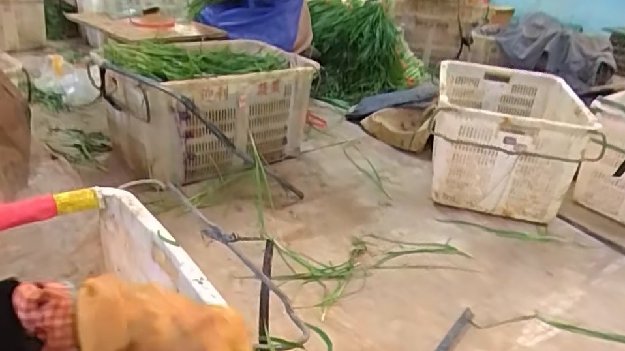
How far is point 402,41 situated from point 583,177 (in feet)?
3.307

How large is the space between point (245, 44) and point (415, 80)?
1006 mm

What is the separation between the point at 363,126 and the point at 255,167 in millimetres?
646

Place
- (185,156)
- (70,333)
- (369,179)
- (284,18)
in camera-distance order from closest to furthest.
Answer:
(70,333) → (185,156) → (369,179) → (284,18)

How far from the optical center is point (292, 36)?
2038mm

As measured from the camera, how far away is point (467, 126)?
1.478 meters

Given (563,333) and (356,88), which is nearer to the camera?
(563,333)

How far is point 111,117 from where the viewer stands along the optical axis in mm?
1738

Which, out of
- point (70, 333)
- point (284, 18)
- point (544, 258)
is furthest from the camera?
point (284, 18)

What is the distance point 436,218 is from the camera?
5.150 ft

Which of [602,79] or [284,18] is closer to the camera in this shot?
[284,18]

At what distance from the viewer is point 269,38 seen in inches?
77.93

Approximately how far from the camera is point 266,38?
6.500ft

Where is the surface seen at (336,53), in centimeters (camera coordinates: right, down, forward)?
(11.3, -58.0, 236.8)

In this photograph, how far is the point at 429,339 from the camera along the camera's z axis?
3.572ft

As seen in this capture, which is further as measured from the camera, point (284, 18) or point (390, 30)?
point (390, 30)

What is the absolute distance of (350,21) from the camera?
7.617ft

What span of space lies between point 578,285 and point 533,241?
0.219 m

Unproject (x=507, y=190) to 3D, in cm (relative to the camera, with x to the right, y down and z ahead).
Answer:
(61.0, 4.6, 156.5)

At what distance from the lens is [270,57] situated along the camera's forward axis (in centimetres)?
178.3

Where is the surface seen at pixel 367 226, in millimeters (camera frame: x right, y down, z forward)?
(162, 148, 1466)

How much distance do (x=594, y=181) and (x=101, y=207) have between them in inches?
65.01

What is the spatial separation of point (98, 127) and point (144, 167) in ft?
1.913
